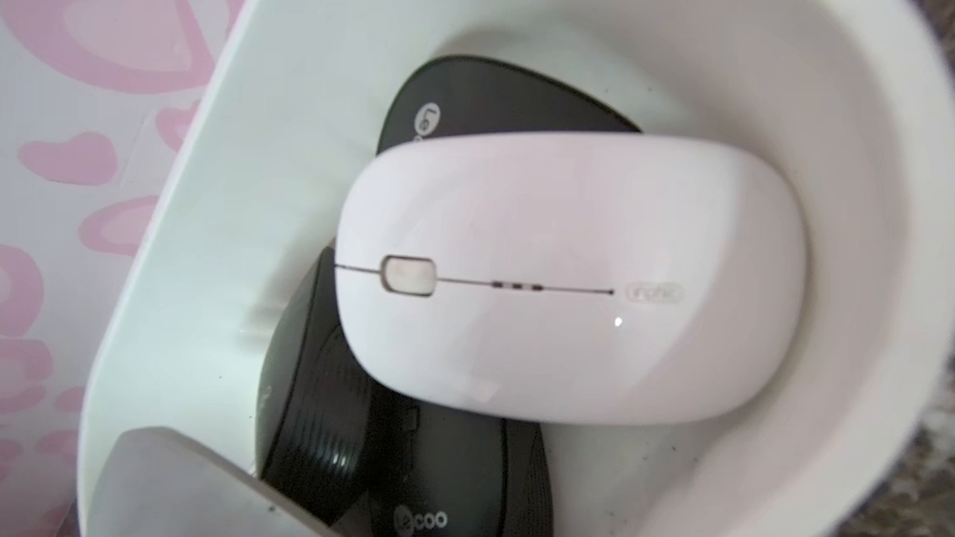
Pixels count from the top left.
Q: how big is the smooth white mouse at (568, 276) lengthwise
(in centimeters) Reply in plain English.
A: Around 10.3 cm long.
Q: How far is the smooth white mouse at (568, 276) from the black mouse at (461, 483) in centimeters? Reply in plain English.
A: They're about 6.6 cm apart.
